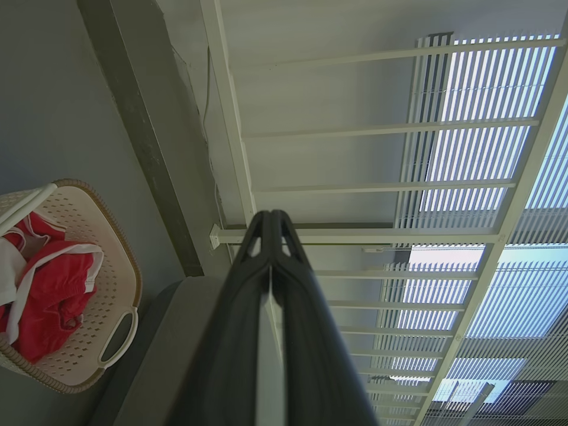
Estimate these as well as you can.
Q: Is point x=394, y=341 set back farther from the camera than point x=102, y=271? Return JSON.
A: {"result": true}
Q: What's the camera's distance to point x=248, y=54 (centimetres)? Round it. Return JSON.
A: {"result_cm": 83}
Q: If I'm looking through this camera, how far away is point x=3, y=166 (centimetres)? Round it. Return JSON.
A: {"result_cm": 39}
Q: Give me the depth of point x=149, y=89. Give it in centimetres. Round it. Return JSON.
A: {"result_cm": 67}
